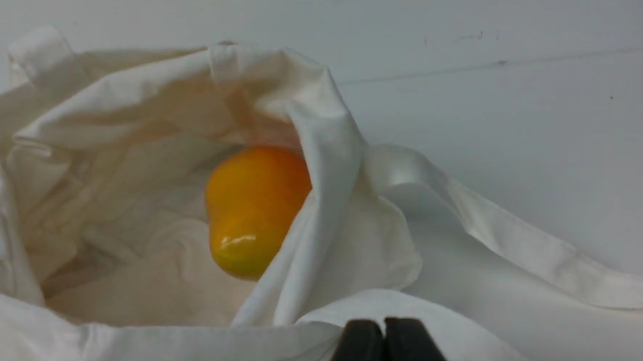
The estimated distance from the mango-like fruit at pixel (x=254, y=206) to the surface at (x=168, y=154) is 84 mm.
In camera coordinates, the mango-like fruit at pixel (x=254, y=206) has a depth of 346 mm.
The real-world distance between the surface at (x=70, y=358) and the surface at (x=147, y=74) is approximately 150 mm.
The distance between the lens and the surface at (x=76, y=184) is 371 mm.
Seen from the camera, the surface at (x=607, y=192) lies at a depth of 419 mm.
